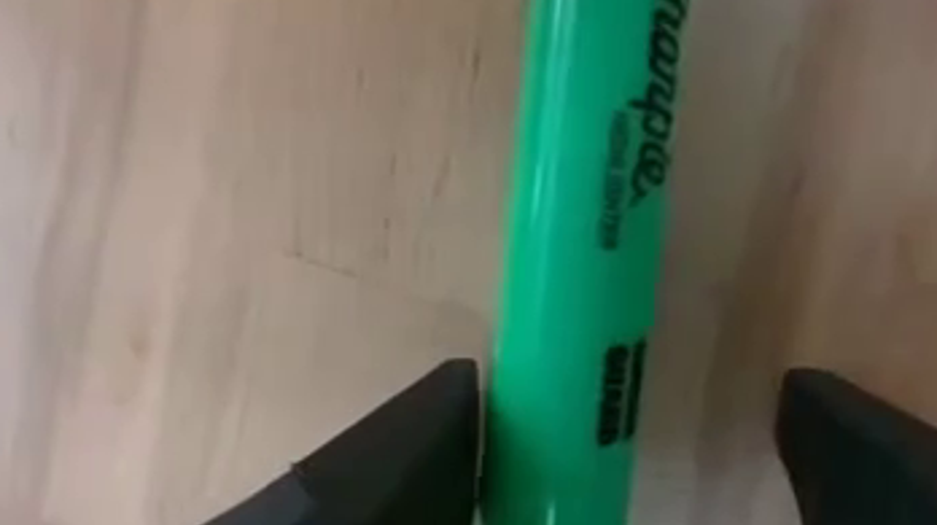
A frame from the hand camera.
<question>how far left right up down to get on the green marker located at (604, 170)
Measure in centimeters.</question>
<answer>left 0.7 centimeters, then up 3.4 centimeters</answer>
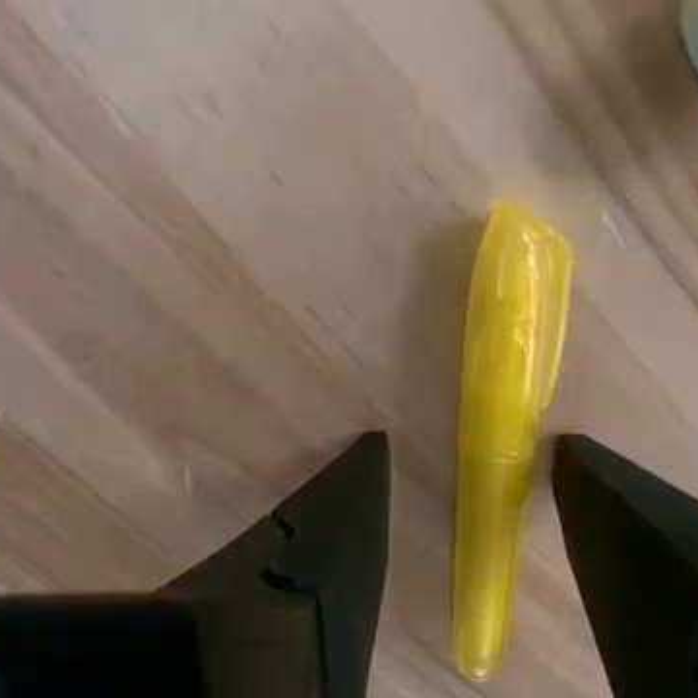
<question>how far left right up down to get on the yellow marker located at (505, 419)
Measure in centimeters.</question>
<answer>right 0.2 centimeters, then up 1.4 centimeters</answer>
